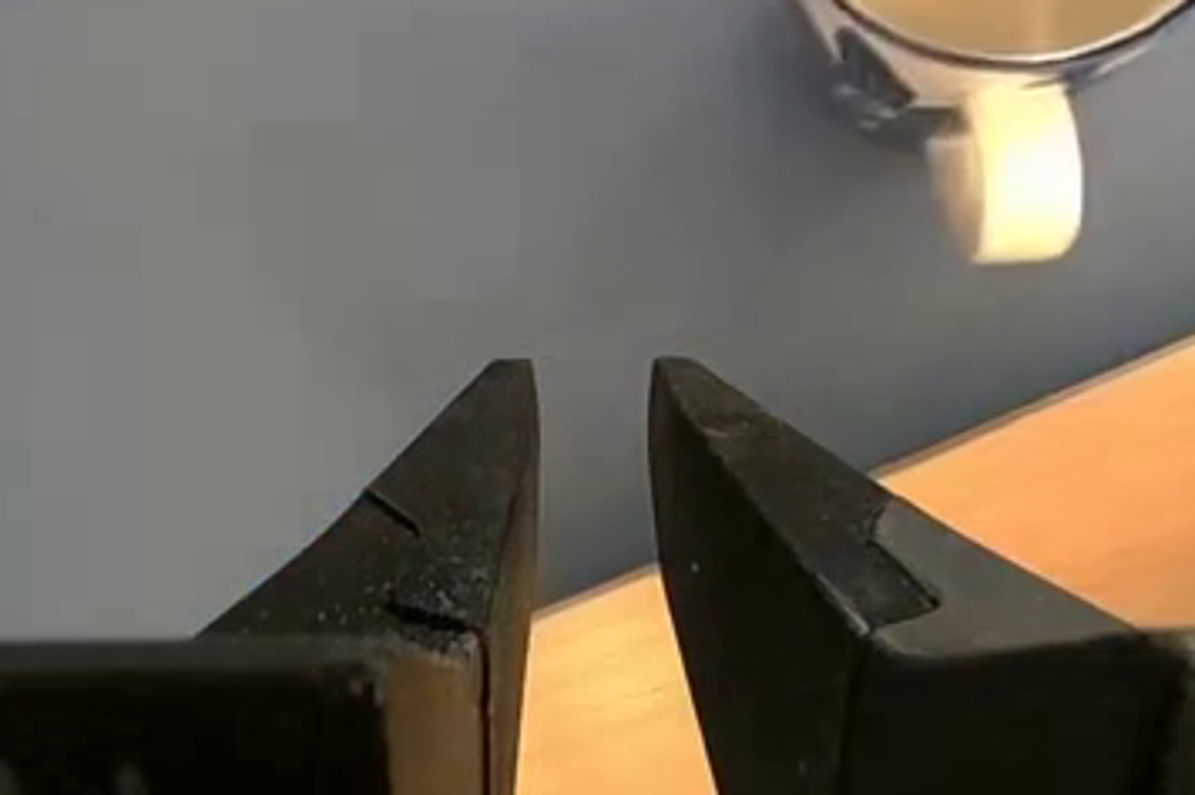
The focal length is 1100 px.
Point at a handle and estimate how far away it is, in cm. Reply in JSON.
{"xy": [1005, 155], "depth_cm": 20.5}
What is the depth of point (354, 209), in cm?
31.2
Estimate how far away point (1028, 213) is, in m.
0.206
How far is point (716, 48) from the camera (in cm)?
31.1
